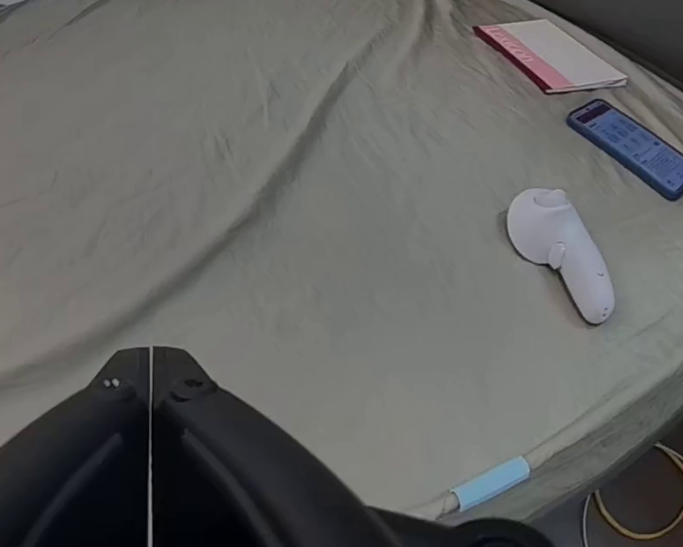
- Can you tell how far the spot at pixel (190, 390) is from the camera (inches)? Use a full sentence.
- The distance from the camera to the spot at pixel (190, 390) is 3.7 inches.
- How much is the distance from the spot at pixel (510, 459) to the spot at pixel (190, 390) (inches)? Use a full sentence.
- The straight-line distance between the spot at pixel (510, 459) and the spot at pixel (190, 390) is 11.3 inches.
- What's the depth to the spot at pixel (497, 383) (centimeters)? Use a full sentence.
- The estimated depth of the spot at pixel (497, 383) from the camera is 35.7 centimeters.
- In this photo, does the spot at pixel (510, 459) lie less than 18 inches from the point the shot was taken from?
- Yes.
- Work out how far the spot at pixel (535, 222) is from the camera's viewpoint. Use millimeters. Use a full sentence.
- The spot at pixel (535, 222) lies at roughly 420 millimeters from the camera.
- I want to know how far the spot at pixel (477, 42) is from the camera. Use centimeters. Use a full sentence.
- The spot at pixel (477, 42) has a depth from the camera of 68.3 centimeters.
